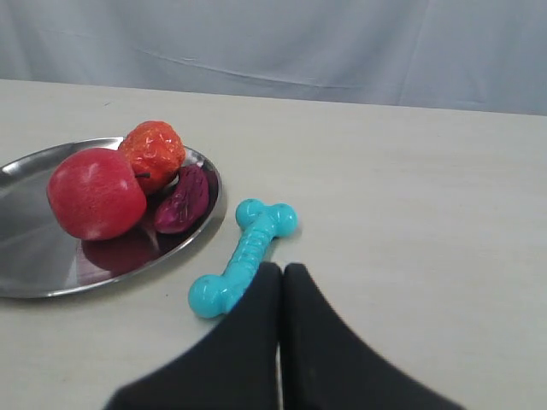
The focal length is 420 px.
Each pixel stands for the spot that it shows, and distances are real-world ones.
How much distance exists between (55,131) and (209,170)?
0.279 metres

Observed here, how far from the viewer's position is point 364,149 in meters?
0.540

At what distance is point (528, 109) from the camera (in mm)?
933

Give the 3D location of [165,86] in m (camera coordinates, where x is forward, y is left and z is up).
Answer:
(1.022, 0.259, 0.244)

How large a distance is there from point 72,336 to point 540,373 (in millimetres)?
330

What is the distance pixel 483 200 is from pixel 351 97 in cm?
58.3

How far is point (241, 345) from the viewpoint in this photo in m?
0.072

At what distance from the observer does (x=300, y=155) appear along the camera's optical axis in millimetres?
529

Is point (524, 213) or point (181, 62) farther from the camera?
point (181, 62)

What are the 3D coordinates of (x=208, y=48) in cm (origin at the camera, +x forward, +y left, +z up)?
(95.6, 14.4, 31.5)

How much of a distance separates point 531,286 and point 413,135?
0.268 m

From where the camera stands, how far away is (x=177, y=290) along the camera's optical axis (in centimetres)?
34.8

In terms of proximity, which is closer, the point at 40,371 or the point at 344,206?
the point at 40,371

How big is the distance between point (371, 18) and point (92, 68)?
2.105ft

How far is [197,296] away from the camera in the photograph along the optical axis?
30.4cm

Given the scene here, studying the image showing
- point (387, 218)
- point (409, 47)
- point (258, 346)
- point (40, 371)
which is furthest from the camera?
point (409, 47)

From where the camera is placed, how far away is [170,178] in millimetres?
416

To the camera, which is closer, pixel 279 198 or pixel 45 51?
pixel 279 198

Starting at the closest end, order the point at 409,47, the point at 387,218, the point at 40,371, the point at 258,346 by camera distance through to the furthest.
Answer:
the point at 258,346
the point at 40,371
the point at 387,218
the point at 409,47

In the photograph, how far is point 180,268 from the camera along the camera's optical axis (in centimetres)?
36.8

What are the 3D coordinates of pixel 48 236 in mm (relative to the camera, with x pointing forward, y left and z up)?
(397, 209, -46)

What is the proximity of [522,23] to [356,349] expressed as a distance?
964 mm

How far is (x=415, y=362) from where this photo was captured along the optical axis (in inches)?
11.58
